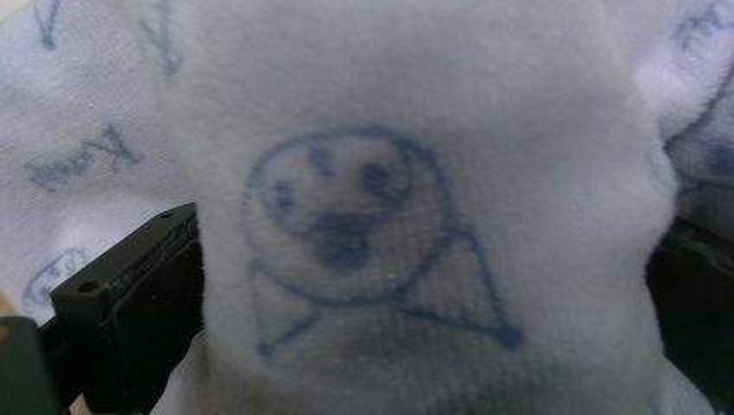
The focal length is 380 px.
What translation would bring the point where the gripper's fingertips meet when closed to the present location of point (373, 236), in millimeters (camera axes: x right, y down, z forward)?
(-9, -3, -55)

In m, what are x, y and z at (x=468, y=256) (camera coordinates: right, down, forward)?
(0.016, 0.008, 0.058)

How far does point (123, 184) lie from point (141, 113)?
20 mm

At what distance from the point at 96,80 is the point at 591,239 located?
11.4 cm

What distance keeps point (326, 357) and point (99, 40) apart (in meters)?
0.092

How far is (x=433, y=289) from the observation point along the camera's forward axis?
0.059 meters

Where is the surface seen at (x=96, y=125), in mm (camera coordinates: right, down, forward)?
(-69, -21, 94)

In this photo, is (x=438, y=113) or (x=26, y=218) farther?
(x=26, y=218)

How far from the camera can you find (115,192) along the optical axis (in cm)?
9.9

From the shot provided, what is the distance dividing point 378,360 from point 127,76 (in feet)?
0.289

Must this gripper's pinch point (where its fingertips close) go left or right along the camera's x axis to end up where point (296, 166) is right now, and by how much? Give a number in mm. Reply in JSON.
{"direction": "left", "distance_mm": 20}

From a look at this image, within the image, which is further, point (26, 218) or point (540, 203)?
point (26, 218)

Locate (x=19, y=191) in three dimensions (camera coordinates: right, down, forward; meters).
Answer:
(-0.093, -0.004, 0.099)

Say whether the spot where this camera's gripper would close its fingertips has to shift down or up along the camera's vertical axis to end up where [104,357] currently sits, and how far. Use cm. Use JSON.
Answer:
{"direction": "down", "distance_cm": 1.7}

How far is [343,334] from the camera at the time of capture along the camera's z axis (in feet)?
0.201

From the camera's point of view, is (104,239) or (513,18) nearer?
(513,18)

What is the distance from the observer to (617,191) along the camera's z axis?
62 mm

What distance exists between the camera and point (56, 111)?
0.095 m

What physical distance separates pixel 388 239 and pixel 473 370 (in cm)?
2.6

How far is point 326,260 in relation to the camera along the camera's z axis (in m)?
0.059

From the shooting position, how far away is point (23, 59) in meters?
0.093

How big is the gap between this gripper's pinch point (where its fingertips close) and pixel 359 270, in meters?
0.055

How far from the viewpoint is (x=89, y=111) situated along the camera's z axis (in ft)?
0.308

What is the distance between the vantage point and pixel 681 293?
6.9 cm

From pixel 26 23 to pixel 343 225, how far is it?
10.0 centimetres
